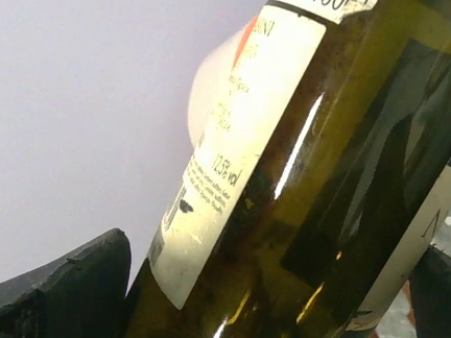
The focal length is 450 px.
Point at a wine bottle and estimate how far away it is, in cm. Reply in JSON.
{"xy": [403, 29], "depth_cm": 9.1}
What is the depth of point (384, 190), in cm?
9.9
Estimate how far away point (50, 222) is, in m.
0.593
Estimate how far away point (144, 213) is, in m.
0.647
